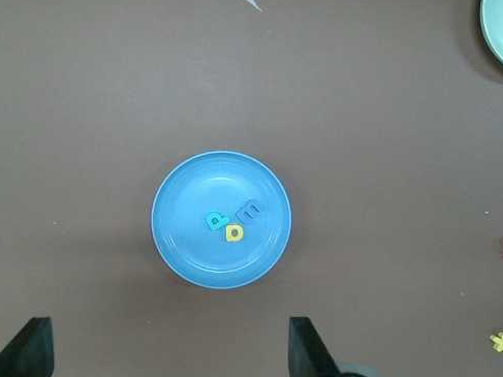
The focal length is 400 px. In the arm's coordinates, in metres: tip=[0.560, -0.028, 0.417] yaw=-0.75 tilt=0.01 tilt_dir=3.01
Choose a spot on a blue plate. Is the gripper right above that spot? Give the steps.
Blue plate: at (220, 217)
Spot straight below the gripper: (192, 191)
Error right in the image ≈ 0.040 m
Error up in the image ≈ -0.038 m
Image right, in the arm's axes = (cos(yaw), sin(yaw)) = (cos(-0.75), sin(-0.75)) = (0.732, -0.682)
Image up, in the arm's axes = (-sin(yaw), cos(yaw)) = (0.682, 0.732)
Move = error right × image right + error up × image up = 0.040 × (0.732, -0.682) + (-0.038) × (0.682, 0.732) = (0.003, -0.055) m
New position = tip + move = (0.560, -0.028) + (0.003, -0.055) = (0.563, -0.083) m
Length of the move = √(0.003² + (-0.055)²) = 0.055 m
Lined up (within 0.02 m)? 0.055 ≥ 0.02, so no
